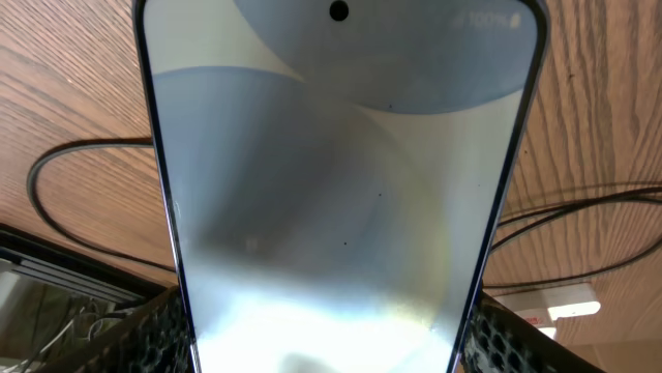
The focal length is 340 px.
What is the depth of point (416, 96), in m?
0.06
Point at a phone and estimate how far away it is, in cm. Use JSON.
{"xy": [338, 107], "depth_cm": 6.3}
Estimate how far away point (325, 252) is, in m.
0.08
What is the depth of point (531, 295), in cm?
43.0
